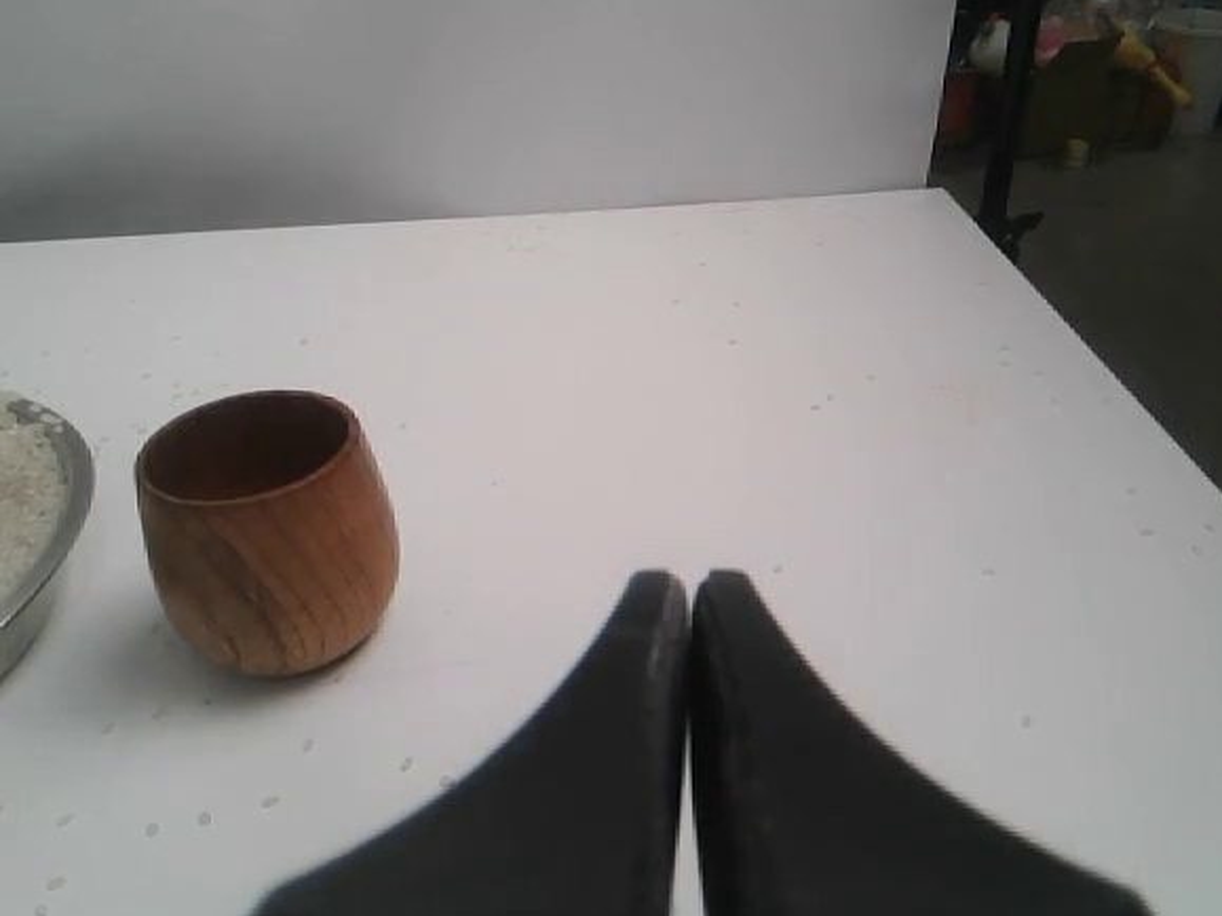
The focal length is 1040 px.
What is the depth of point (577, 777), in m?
0.075
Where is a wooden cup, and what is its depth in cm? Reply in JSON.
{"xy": [275, 608], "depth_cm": 32.3}
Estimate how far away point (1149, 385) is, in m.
2.118
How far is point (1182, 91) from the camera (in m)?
3.304
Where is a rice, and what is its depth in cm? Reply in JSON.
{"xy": [39, 467], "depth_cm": 40.4}
